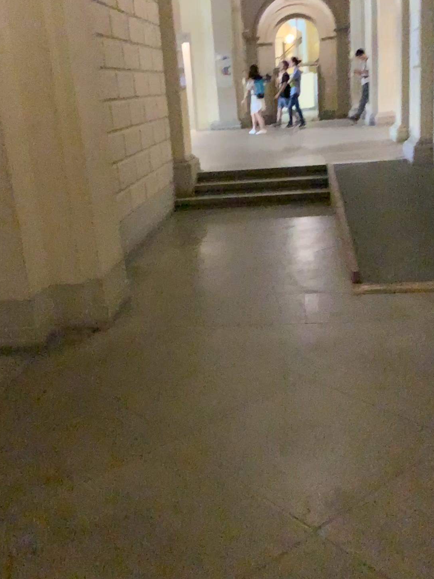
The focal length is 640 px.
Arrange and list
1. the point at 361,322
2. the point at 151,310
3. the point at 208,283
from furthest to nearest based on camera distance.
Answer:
the point at 208,283
the point at 151,310
the point at 361,322

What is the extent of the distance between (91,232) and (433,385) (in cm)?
230

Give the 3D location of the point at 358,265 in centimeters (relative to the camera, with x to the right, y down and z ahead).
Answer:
(109, -19, 493)

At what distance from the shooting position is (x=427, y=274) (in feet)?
15.5

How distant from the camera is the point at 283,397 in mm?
3166

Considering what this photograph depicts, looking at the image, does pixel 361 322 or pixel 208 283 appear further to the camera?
pixel 208 283

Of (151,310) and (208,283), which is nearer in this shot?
(151,310)

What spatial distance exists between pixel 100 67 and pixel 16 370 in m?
2.16

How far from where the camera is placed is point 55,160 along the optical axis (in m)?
3.95

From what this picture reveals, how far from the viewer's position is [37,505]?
8.11ft

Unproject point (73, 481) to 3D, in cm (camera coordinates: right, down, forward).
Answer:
(-58, 77, 261)

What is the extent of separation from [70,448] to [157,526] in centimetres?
71

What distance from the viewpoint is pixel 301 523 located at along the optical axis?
2.27 m

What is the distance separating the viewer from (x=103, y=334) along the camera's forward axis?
416 centimetres

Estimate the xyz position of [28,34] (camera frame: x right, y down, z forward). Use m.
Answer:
(-1.10, -1.49, 3.65)

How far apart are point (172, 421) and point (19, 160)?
1809 mm

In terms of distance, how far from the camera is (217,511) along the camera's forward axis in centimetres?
238

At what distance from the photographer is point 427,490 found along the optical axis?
94.0 inches

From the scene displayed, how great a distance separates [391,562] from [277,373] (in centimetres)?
144

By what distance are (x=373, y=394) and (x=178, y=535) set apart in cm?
128

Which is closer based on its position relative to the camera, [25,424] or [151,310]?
[25,424]

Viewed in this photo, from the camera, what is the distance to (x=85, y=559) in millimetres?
2177

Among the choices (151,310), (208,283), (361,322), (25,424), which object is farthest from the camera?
(208,283)
